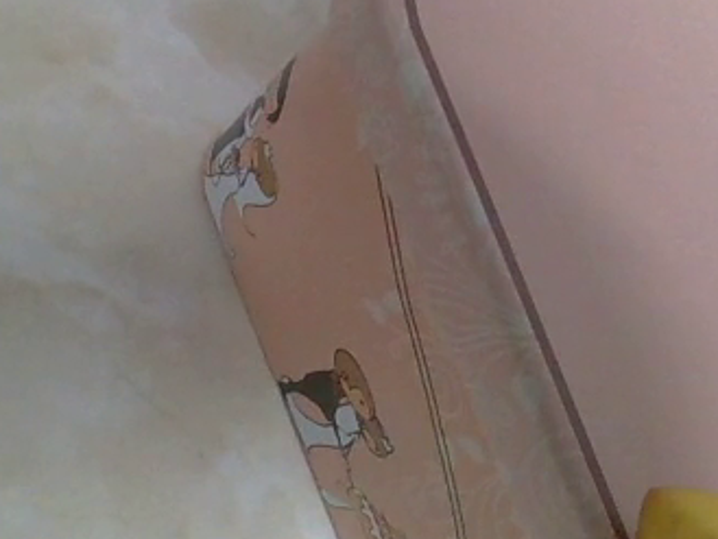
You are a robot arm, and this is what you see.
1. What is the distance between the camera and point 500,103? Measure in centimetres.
10.4 centimetres.
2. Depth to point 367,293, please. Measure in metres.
0.127 metres.
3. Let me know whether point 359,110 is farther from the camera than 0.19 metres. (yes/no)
No.
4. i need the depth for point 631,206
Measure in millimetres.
109 millimetres.
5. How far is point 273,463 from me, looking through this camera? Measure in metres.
0.171 metres.
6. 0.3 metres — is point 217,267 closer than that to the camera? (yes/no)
Yes.
